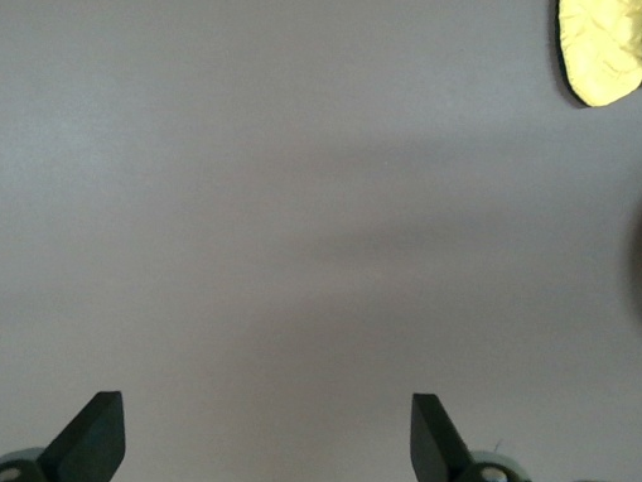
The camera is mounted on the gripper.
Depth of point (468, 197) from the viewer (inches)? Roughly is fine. 21
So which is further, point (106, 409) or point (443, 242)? point (443, 242)
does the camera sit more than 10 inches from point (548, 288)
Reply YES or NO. YES
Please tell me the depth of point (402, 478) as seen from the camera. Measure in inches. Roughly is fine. 24
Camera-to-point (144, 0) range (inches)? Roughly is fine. 18
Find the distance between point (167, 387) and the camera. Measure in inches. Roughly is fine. 21
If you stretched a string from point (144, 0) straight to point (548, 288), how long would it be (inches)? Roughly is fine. 21
